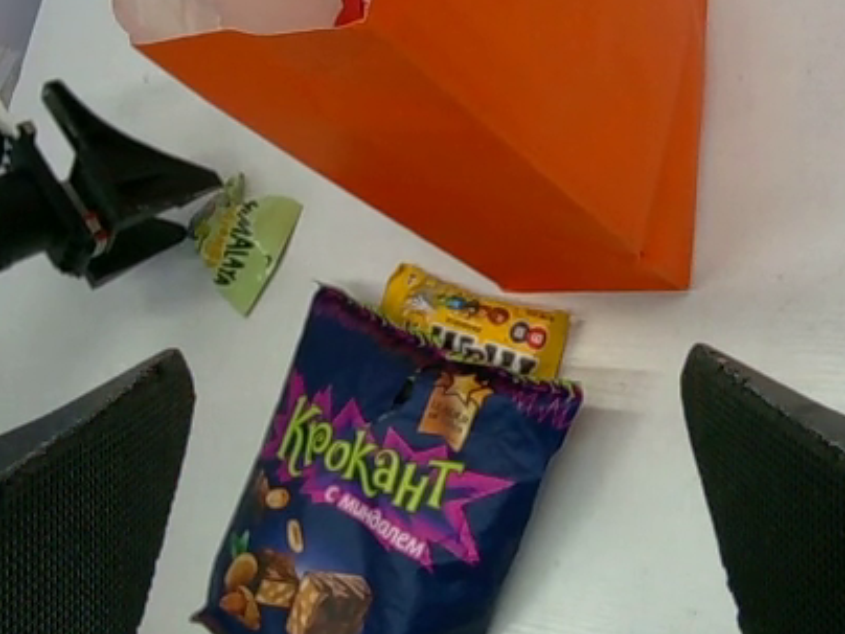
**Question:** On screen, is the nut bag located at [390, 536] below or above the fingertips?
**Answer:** below

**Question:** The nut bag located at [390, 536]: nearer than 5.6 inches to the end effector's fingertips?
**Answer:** no

